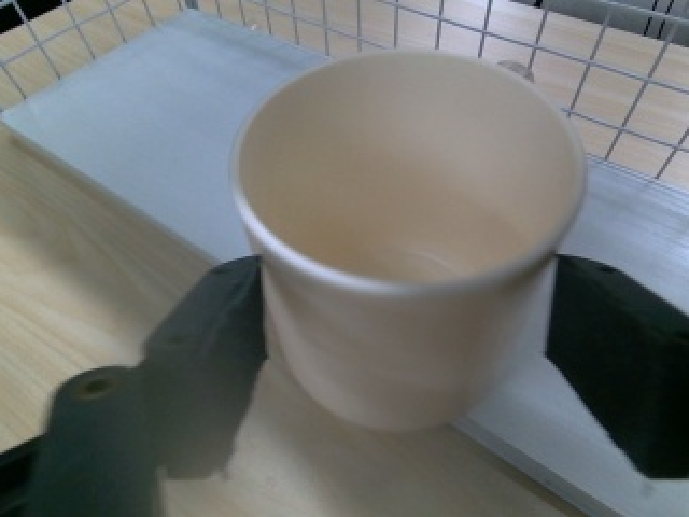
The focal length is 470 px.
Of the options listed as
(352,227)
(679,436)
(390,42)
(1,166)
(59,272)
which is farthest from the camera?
(390,42)

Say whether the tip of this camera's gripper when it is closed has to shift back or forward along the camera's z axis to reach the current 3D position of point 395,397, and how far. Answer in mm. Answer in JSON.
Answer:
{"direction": "forward", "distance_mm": 20}

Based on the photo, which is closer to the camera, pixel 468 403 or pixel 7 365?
pixel 468 403

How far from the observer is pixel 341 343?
9.3cm

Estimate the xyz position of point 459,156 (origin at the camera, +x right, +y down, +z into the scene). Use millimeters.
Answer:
(37, -33, 150)

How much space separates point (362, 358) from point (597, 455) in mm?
101

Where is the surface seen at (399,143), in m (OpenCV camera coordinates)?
(0.019, -0.039, 0.157)

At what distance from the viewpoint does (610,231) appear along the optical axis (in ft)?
0.658

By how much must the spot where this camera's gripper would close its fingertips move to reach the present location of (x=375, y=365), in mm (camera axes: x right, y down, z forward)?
(-6, 19, 7)

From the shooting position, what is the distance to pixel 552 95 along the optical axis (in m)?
0.277

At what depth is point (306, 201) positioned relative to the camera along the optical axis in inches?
6.21

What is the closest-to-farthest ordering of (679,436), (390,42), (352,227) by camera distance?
(679,436) → (352,227) → (390,42)

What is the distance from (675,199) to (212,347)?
22.5cm

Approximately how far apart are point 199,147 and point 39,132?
0.326ft

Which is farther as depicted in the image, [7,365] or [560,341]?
[7,365]

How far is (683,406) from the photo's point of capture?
2.70 inches

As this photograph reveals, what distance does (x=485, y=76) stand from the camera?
120 mm

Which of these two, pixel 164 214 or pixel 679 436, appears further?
pixel 164 214

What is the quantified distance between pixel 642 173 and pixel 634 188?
12 millimetres

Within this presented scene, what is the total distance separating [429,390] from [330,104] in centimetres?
8.7

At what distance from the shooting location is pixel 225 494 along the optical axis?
16.4 cm

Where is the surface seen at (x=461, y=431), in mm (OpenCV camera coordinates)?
(43, 64, 170)

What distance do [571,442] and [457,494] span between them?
0.042m

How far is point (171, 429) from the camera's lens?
0.070 meters

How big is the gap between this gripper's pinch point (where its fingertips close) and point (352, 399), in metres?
0.046

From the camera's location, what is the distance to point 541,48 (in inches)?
8.37

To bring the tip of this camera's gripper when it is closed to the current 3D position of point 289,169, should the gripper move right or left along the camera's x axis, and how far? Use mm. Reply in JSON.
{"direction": "left", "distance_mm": 30}
